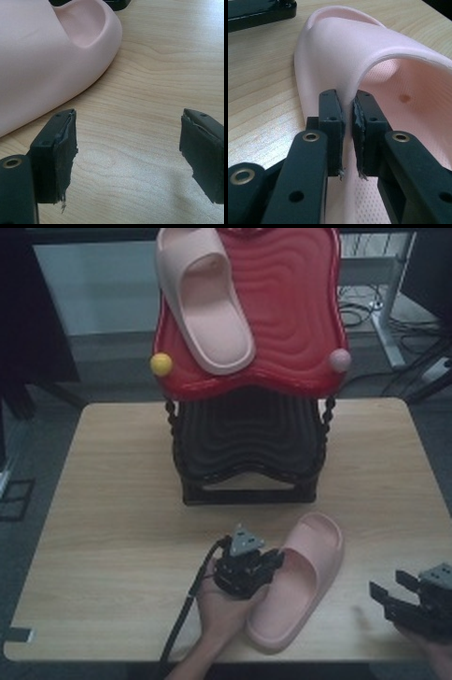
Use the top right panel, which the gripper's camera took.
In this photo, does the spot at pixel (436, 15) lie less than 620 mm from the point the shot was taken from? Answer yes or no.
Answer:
Yes.
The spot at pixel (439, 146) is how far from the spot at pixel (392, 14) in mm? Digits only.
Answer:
240
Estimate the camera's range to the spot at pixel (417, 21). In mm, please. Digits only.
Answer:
320
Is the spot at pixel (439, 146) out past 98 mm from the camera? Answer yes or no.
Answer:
Yes.
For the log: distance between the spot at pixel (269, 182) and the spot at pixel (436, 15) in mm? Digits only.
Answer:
400
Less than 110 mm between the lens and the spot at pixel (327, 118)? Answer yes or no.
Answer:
Yes.
